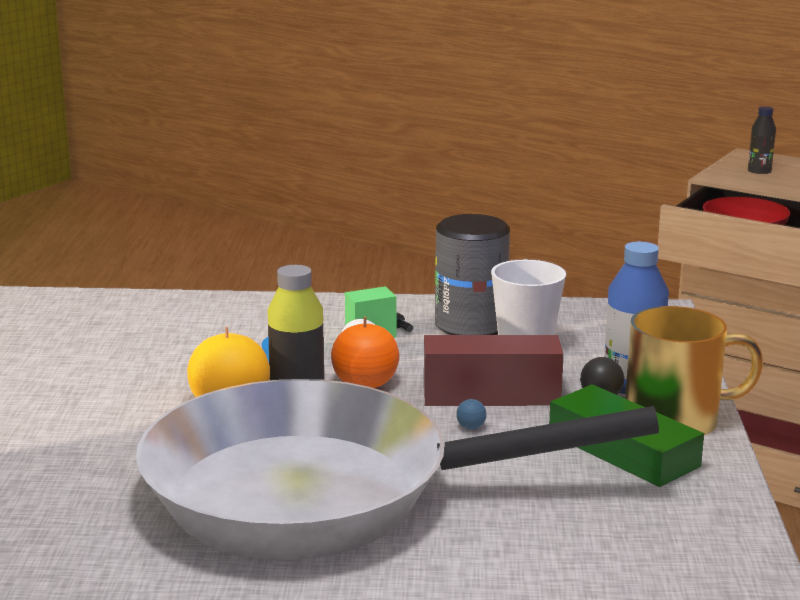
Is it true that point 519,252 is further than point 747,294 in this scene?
Yes

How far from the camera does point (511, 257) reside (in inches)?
158.86

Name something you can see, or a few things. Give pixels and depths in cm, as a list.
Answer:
- ball (603, 374): 123.7 cm

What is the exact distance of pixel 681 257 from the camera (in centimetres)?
272.9

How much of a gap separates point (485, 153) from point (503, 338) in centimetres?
275.1

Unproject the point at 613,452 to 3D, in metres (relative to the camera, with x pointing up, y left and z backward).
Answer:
(-0.126, -0.176, -1.142)

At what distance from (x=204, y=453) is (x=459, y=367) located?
242mm

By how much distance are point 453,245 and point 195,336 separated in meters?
0.276

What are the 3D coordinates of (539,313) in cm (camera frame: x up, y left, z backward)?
(-1.3, -13.3, -131.4)

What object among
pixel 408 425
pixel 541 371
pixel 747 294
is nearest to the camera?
pixel 408 425

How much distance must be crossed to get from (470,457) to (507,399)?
177 millimetres

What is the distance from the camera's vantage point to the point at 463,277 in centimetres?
136.4

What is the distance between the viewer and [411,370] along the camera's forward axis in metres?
1.319

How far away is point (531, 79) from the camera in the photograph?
12.523ft

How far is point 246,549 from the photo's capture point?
1.005 meters

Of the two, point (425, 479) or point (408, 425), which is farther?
point (408, 425)

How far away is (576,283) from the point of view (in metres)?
3.945

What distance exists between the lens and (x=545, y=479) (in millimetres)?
1123
